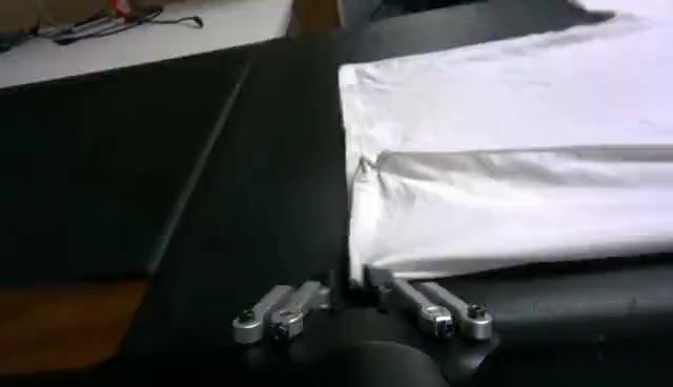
Verify: pixel (x=252, y=161) has smaller depth from the camera than pixel (x=220, y=76). True or false?
true
Camera-to-T-shirt at pixel (x=505, y=158) range? Reply in plain English.
Its depth is about 0.264 m.
depth of pixel (x=209, y=285)
Reply in plain English.
The camera is 0.257 m from pixel (x=209, y=285).
Which is closer: pixel (x=60, y=204), pixel (x=432, y=56)? Reply in plain English.
Pixel (x=60, y=204) is closest.
How far would I have to move to get from pixel (x=569, y=59) to the T-shirt at pixel (x=505, y=158) in a straight line? Reply in plain English.
Straight line: 0.222 m.
From the camera, how far is pixel (x=40, y=184)? Reply in plain English.
Close to 0.403 m.
Find the real distance, not the image one, between pixel (x=40, y=184) and pixel (x=220, y=76). Reply in plain English.
0.292 m or so.
